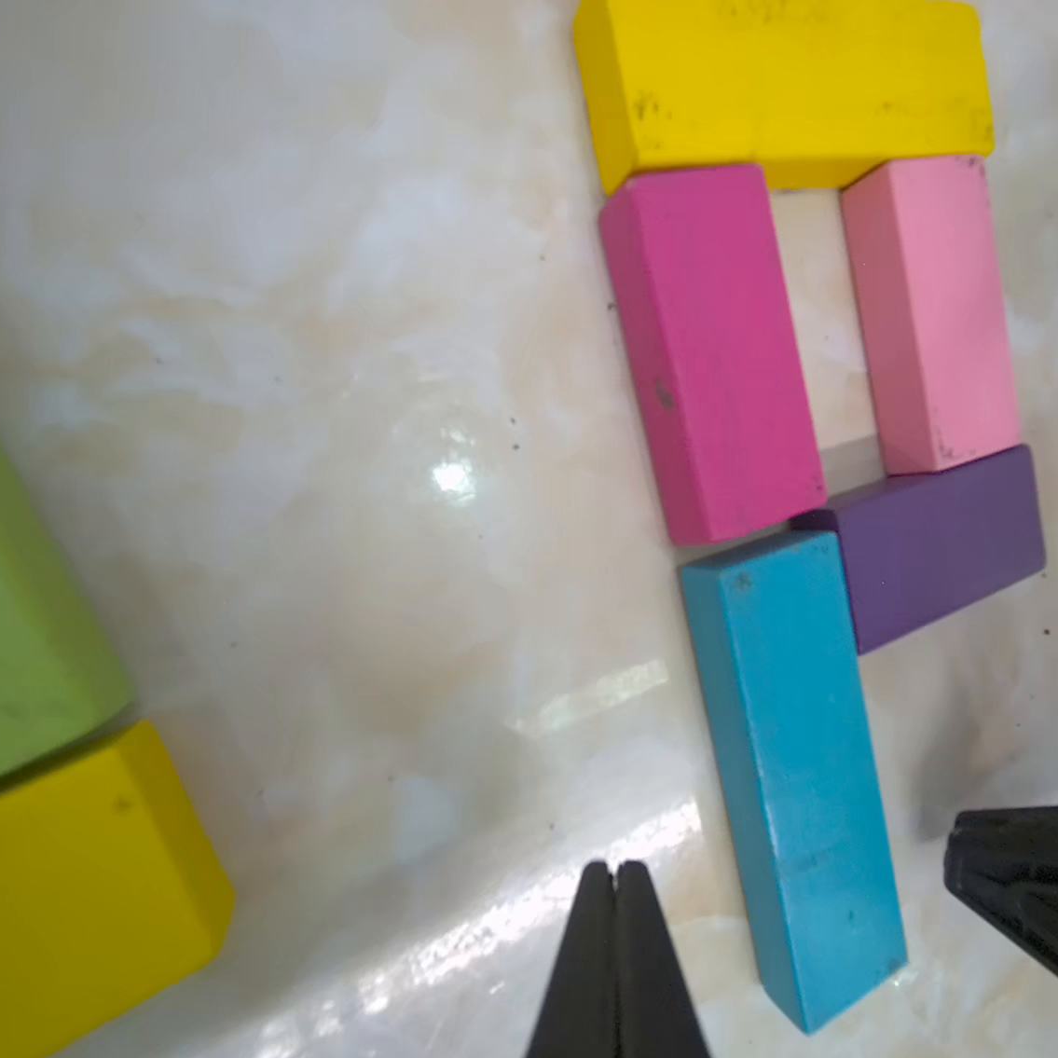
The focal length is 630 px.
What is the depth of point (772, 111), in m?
0.112
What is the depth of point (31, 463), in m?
0.084
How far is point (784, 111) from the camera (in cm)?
11.3
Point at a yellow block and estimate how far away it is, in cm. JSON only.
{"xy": [803, 87], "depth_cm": 11.4}
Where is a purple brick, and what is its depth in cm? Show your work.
Pixel: (940, 538)
Opposite edges: (906, 476), (966, 605)
Apparent size = √((966 - 906)² + (605 - 476)²) = 142 px
Real size ≈ 3.0 cm
Distance = focal length × real size / apparent size = 630 × 3.0 / 142 = 13.3 cm
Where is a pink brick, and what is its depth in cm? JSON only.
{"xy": [685, 223], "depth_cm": 10.6}
